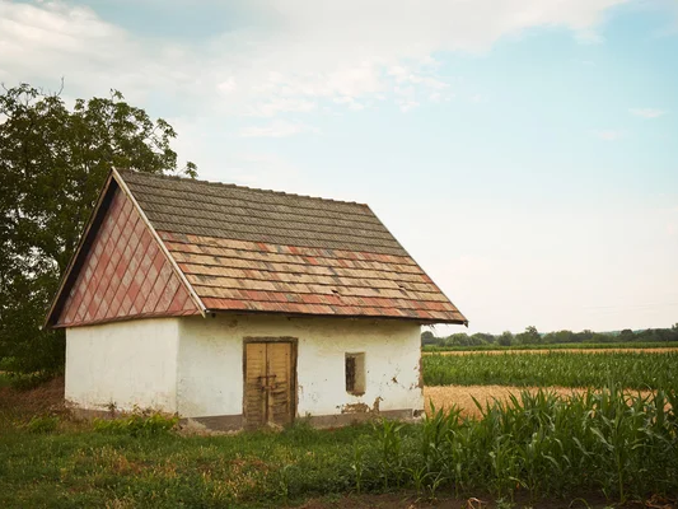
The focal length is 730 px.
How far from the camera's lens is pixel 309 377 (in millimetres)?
16832

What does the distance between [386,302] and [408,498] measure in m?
9.74

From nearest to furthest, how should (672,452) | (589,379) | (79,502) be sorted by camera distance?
(672,452) < (79,502) < (589,379)

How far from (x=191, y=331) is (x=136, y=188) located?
4319mm

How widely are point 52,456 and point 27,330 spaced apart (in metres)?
13.4

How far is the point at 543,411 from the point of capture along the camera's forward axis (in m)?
9.19

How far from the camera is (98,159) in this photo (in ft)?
87.5

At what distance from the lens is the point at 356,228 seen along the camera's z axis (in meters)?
21.3

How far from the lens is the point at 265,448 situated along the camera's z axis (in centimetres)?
1284

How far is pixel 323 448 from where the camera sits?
13.2 metres

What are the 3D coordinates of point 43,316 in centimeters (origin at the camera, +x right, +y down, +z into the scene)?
(-972, 203, 2423)

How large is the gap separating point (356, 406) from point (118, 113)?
16.4m

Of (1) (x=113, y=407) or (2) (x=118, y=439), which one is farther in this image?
(1) (x=113, y=407)

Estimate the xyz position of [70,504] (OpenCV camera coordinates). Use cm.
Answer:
(-327, 305, 896)

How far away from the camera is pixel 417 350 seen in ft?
62.6

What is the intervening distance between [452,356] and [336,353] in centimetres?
2826

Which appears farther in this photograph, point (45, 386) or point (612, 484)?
point (45, 386)

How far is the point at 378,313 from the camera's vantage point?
17635mm

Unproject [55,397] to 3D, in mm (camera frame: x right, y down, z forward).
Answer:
(-9322, 4704, 24166)

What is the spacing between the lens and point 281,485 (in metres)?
9.47

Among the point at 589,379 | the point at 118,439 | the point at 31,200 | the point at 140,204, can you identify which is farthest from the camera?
the point at 589,379

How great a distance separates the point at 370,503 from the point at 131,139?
22224 millimetres

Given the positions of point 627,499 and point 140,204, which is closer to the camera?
point 627,499
